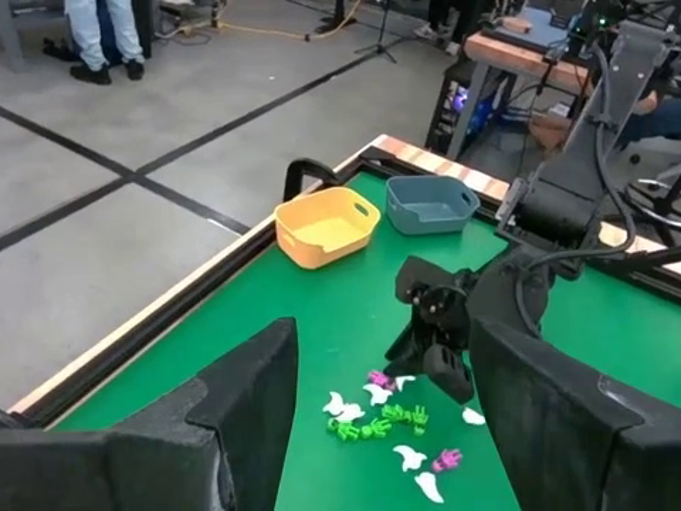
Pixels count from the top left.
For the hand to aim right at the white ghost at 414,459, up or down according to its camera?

down

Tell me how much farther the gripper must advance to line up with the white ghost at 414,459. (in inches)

11.7

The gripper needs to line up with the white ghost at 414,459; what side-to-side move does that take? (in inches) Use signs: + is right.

2.7

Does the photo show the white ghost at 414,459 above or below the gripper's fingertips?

below

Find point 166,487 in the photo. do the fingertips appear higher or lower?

higher

